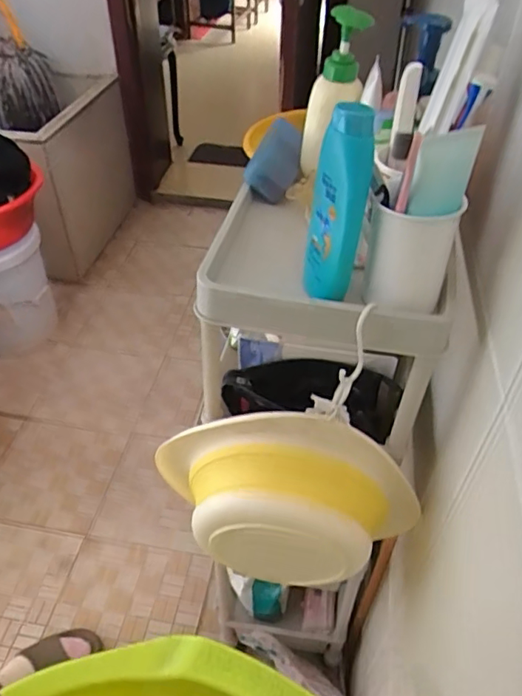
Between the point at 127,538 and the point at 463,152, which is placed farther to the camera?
the point at 127,538

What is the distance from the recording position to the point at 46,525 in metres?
1.301

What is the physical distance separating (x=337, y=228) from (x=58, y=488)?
1.167 m

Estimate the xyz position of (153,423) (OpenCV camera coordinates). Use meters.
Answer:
(-0.322, 0.227, 1.648)

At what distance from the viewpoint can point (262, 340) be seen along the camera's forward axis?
674 mm

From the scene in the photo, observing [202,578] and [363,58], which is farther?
[202,578]

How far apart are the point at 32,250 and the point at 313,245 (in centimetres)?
134.5

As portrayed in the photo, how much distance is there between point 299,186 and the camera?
0.607m

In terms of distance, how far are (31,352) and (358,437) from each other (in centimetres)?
148.0

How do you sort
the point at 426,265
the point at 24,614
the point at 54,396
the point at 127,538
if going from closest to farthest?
the point at 426,265, the point at 24,614, the point at 127,538, the point at 54,396

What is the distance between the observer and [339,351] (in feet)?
2.144

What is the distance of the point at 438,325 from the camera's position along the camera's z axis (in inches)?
17.98

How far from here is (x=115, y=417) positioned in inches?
63.66

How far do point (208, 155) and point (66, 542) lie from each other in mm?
1879

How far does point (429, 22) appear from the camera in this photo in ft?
1.800

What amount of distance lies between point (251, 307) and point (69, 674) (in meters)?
0.325

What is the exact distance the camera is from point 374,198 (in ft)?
1.410

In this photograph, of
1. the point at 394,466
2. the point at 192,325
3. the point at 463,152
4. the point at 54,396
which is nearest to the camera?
the point at 463,152

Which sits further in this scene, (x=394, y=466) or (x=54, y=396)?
(x=54, y=396)

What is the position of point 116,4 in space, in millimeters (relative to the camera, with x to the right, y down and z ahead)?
(-505, -1199, 1922)

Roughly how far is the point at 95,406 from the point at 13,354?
354 mm

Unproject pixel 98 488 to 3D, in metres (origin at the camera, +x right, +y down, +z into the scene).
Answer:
(-0.401, 0.346, 1.360)

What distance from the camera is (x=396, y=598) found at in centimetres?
68.0
